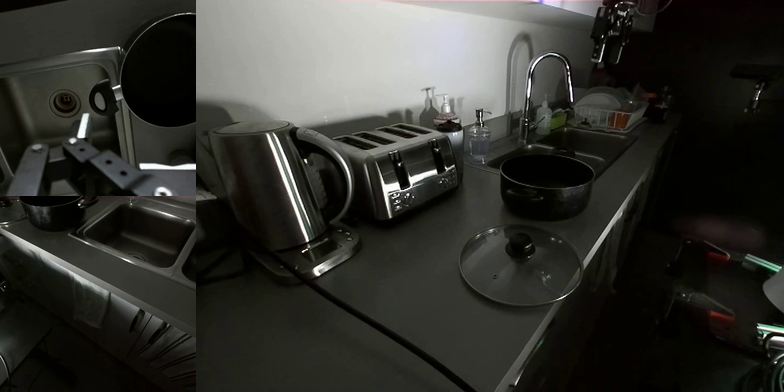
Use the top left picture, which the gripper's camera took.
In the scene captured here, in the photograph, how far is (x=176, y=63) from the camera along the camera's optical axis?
0.492 m

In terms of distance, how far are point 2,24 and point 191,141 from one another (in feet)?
2.015

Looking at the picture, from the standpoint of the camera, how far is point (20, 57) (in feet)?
1.685

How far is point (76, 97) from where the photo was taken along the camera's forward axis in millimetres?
758

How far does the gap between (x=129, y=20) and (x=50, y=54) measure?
0.212 metres

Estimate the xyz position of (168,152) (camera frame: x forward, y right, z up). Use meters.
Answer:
(0.631, 0.228, -0.176)

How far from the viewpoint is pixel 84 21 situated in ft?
1.544

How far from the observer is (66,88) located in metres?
0.745

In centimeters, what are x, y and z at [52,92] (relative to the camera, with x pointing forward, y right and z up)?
(75.1, -16.6, 2.1)

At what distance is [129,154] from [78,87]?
29.8 centimetres

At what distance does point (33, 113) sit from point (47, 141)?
141 mm

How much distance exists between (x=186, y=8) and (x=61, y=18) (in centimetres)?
28.8

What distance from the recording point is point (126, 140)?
0.615 metres

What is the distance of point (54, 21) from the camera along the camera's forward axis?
473 mm

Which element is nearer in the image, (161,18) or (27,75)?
(161,18)

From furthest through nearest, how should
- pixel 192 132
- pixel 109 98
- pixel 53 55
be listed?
pixel 192 132 > pixel 53 55 > pixel 109 98

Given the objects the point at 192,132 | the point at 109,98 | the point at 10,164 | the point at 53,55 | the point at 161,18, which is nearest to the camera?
the point at 161,18

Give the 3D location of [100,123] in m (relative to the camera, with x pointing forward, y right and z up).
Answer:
(0.798, 0.011, -0.101)

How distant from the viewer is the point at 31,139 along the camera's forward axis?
0.831 m

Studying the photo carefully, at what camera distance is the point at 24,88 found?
29.19 inches

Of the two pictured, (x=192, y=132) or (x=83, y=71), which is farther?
(x=83, y=71)

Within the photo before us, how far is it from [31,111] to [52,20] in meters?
0.418

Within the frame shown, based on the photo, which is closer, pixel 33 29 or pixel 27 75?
pixel 33 29
